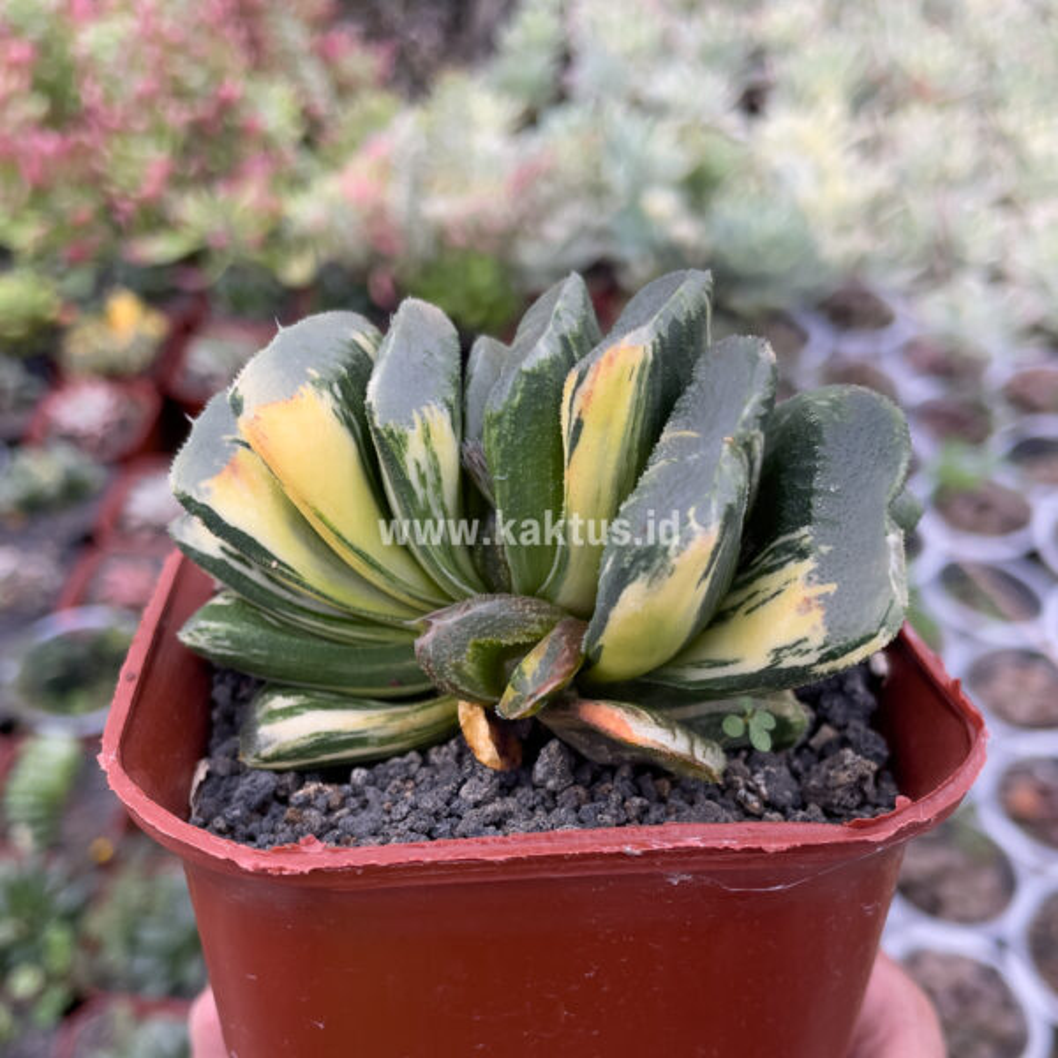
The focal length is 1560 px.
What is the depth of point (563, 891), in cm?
13.5
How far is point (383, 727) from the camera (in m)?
0.152
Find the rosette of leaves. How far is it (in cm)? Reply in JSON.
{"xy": [510, 547], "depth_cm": 14.5}
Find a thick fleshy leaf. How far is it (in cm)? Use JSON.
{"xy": [685, 515], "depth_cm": 12.9}
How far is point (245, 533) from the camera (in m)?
0.146
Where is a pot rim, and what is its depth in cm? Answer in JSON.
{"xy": [529, 849], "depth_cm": 13.0}
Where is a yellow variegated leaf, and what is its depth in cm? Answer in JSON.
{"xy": [621, 420], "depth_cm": 13.5}
